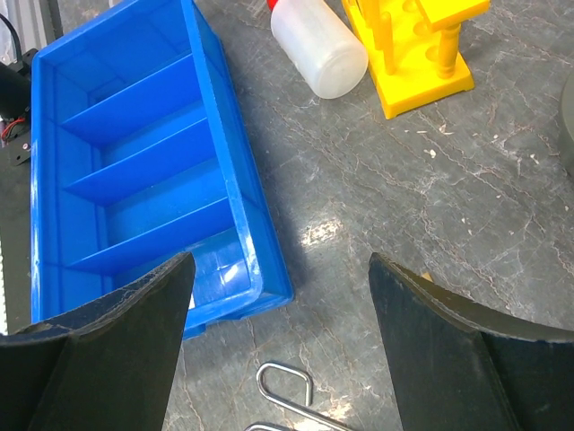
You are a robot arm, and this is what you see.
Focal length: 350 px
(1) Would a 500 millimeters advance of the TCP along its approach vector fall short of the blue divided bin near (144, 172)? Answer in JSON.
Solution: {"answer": false}
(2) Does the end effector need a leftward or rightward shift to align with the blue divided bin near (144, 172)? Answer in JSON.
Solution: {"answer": "left"}
